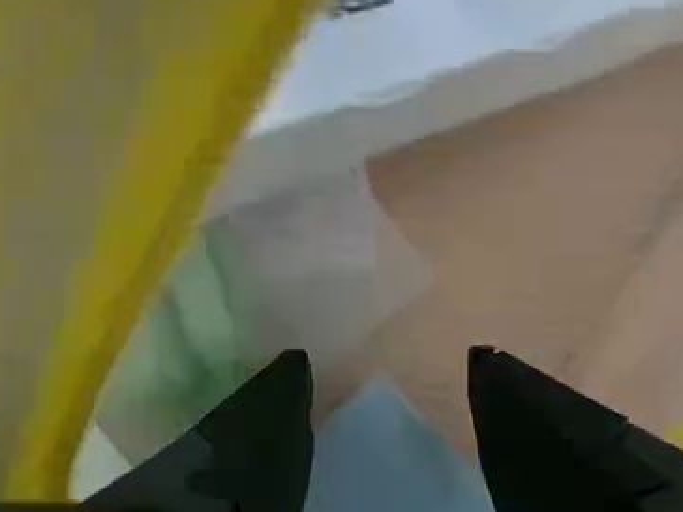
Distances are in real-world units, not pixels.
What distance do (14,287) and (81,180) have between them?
0.084 ft

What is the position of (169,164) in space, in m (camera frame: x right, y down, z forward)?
(-0.036, -0.019, 0.129)

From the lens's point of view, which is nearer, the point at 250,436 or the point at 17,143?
the point at 250,436

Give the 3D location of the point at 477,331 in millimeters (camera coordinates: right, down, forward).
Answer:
(29, 16, 128)

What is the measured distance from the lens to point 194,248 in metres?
0.125

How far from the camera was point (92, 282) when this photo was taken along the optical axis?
0.405ft

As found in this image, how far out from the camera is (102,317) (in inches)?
4.82

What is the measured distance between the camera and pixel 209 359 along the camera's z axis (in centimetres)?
12.3

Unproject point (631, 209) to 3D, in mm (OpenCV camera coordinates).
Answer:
(65, -10, 136)

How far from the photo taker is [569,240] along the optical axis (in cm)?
13.4

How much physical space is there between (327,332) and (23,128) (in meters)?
0.078

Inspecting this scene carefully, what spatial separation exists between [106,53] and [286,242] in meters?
0.057

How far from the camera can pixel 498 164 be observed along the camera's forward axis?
0.137 meters

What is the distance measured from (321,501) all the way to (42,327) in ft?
0.216

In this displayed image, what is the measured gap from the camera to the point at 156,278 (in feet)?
0.406

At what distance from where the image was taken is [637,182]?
138 mm

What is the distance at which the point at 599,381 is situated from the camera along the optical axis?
12.7cm

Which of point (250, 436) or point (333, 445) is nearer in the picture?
point (250, 436)

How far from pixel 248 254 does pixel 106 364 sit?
3.6 cm

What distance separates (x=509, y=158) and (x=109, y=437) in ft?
0.340

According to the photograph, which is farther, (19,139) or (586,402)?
(19,139)
